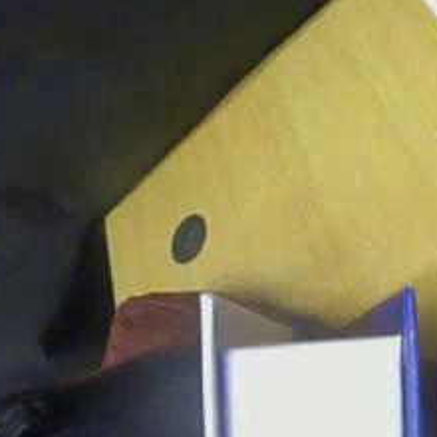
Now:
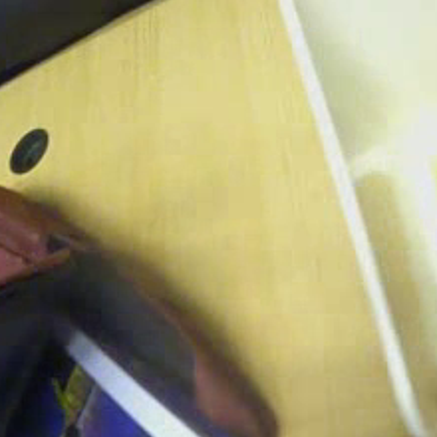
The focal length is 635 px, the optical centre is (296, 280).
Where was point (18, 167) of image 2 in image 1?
[183, 257]
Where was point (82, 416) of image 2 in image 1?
out of view
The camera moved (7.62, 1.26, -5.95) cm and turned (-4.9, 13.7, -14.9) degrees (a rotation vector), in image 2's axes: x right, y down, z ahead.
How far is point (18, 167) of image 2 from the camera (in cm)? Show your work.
In image 1: (183, 257)
Lens distortion: too large to triangulate
Estimated depth ≈ 61.8 cm
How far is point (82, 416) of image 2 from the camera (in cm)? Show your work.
In image 1: out of view, so can't triangulate
Estimated depth ≈ 37.6 cm
